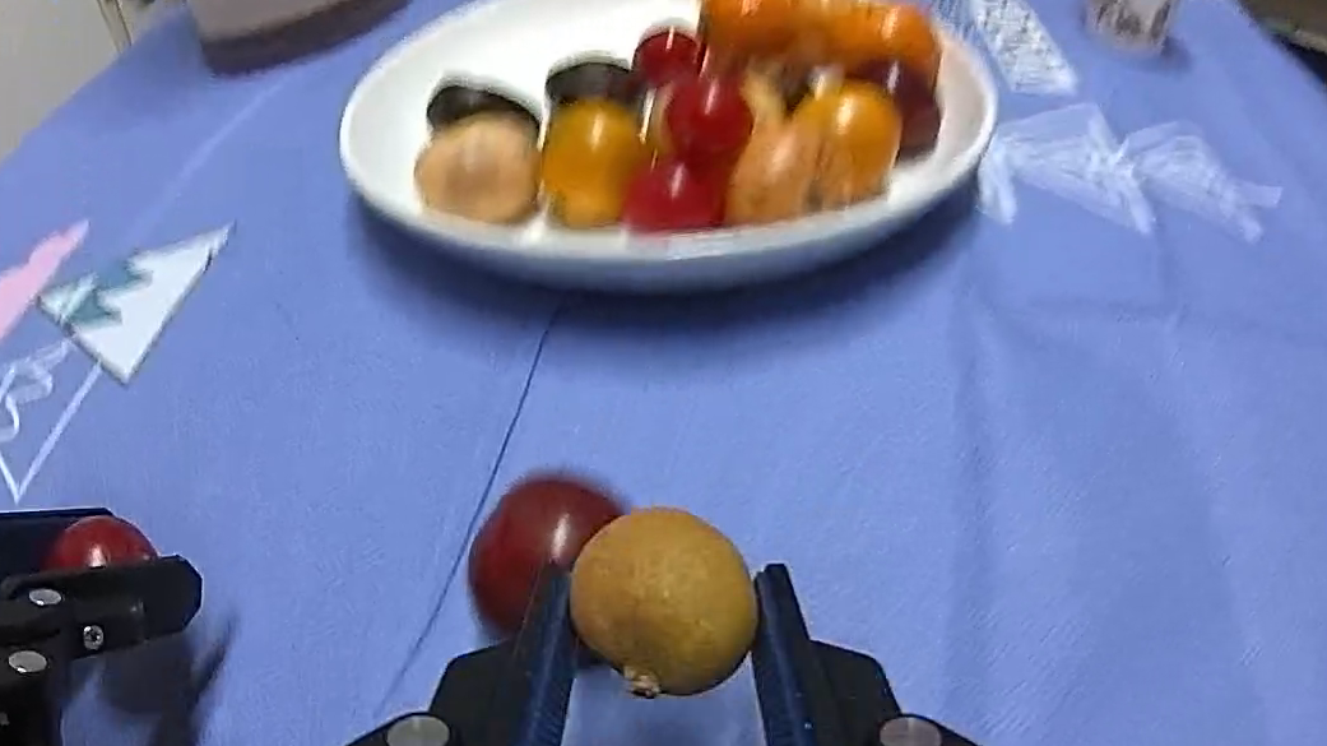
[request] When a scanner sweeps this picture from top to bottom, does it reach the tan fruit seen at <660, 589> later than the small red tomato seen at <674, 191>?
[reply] yes
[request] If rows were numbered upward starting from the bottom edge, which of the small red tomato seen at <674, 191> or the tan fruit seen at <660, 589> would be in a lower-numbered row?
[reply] the tan fruit
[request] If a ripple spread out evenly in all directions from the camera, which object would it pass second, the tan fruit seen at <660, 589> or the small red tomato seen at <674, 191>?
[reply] the small red tomato
